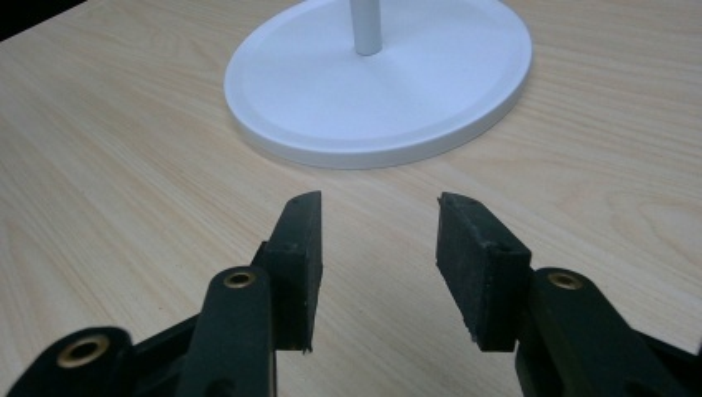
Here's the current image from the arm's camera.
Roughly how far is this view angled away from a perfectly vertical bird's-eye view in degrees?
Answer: 39
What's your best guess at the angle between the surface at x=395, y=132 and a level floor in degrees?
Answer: 5
